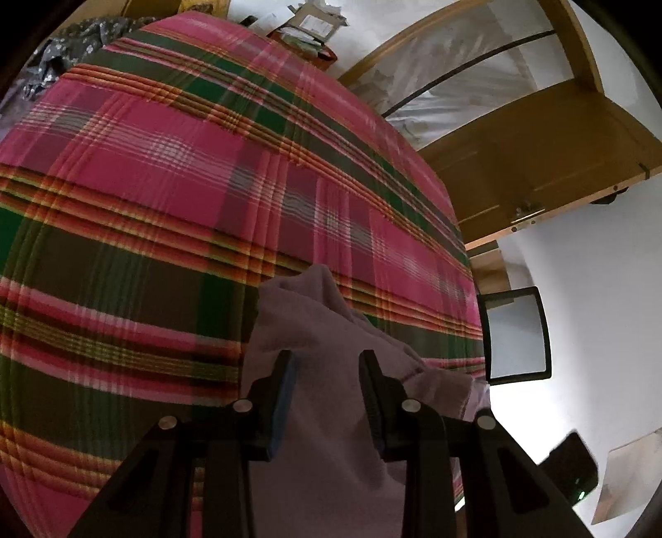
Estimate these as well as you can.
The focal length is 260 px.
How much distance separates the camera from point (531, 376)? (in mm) around 730 mm
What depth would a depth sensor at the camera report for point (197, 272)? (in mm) around 136 mm
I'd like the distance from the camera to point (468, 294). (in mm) around 464 mm
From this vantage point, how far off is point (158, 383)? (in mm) around 104 mm
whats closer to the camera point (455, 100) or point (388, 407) point (388, 407)
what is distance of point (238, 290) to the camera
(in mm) around 151 mm
